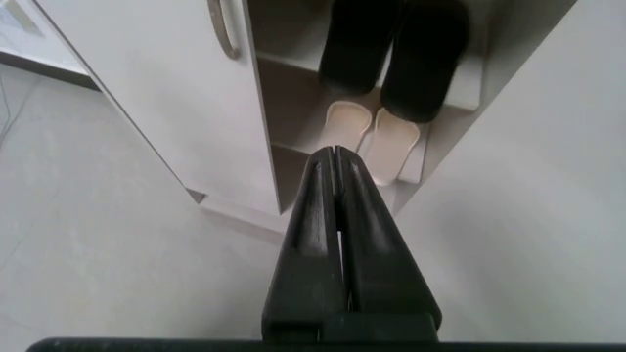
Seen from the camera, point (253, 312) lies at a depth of 79.3 cm.
